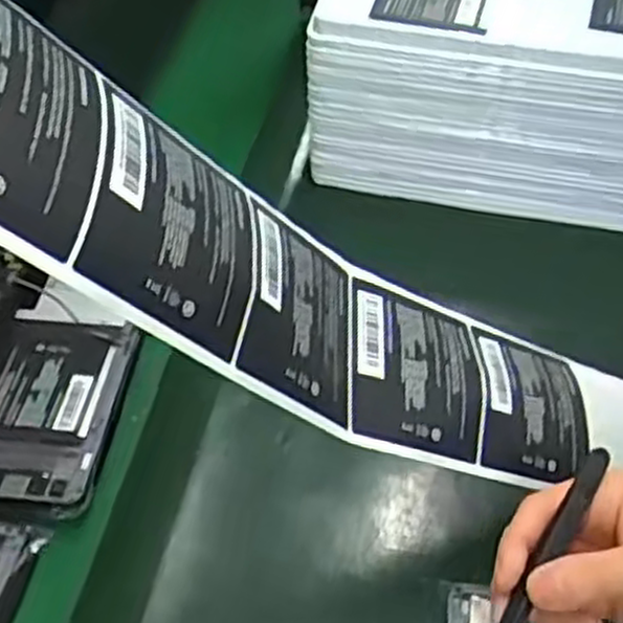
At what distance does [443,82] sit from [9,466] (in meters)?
0.405

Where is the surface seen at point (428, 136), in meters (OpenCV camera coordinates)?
(0.094, -0.140, 0.655)

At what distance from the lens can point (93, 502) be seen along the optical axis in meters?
0.526

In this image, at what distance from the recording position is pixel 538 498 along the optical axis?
1.262 feet

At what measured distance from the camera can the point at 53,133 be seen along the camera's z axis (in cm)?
24.4

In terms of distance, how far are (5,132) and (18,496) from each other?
1.155 ft

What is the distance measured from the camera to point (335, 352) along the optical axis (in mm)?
368

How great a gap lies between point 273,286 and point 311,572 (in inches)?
10.41

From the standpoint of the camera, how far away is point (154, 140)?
0.291 meters

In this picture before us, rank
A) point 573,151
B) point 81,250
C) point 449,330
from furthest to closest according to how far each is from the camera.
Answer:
point 573,151, point 449,330, point 81,250

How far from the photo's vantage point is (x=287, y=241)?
0.358m

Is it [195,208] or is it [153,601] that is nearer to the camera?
[195,208]

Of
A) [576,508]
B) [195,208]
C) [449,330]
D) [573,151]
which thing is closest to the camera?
[195,208]

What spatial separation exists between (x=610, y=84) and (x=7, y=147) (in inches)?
18.99

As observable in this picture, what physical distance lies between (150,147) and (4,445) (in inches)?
13.07

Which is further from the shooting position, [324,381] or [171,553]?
[171,553]

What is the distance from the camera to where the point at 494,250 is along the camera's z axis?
2.308ft

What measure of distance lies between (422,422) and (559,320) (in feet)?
1.009

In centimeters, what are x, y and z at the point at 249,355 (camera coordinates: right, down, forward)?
(-2.3, 1.6, 31.4)

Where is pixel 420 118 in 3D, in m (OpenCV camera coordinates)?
(0.086, -0.152, 0.642)

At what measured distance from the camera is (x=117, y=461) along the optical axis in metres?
0.529

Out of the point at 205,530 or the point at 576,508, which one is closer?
the point at 576,508

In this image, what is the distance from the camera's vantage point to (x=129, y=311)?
26.8 centimetres
